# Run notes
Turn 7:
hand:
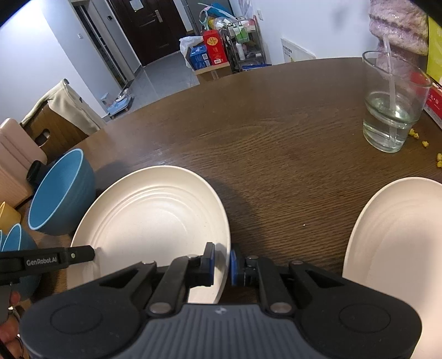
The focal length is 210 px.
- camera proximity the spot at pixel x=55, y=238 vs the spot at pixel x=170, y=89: The spot at pixel x=55, y=238.
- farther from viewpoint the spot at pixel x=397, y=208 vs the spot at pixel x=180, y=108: The spot at pixel x=180, y=108.
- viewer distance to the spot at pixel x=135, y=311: 0.05 meters.
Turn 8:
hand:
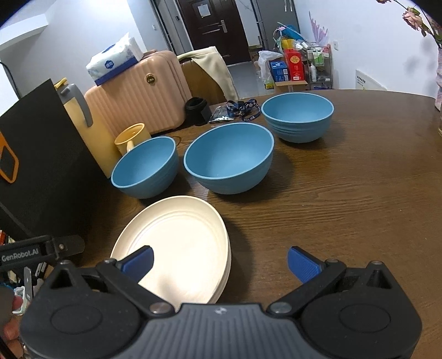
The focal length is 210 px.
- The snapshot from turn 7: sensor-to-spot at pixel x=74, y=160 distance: 0.27 meters.
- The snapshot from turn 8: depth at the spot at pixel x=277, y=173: 0.35 meters.
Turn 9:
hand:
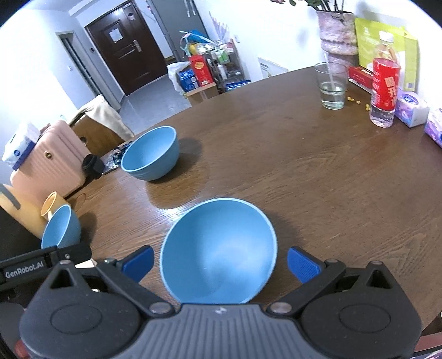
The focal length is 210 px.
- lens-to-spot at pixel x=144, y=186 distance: 0.46 meters.
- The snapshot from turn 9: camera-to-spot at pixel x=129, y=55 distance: 3.26 meters.
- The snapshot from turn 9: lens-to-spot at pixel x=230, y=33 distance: 1.43 meters.
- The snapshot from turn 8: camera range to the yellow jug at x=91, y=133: 0.41 meters.
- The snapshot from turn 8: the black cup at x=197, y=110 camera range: 0.51 meters.
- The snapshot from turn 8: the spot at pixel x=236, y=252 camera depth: 0.27 meters.
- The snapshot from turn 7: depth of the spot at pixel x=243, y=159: 0.24 meters.
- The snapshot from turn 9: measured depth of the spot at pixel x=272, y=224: 0.30 meters.
